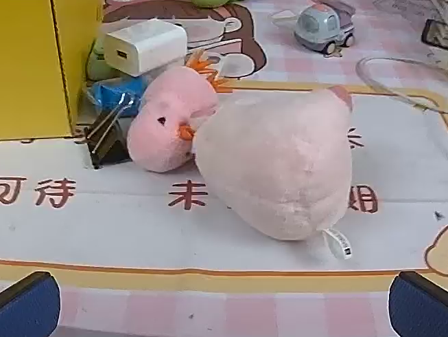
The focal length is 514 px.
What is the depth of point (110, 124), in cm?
34.8
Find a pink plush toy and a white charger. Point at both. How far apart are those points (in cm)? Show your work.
Pink plush toy: pixel (247, 150), depth ≈ 26.8 cm
White charger: pixel (142, 47), depth ≈ 36.5 cm
Gap in the image plane ≈ 10.3 cm
Depth gap = 36.5 - 26.8 = 9.7 cm
Total distance = √(gap in the image plane² + depth gap²) = √(10.3² + 9.7²) = 14.1 cm
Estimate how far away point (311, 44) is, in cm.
47.5
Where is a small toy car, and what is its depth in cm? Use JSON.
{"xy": [323, 31], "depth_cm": 46.3}
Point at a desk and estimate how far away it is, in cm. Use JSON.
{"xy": [118, 239], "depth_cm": 29.5}
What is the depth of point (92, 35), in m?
0.451
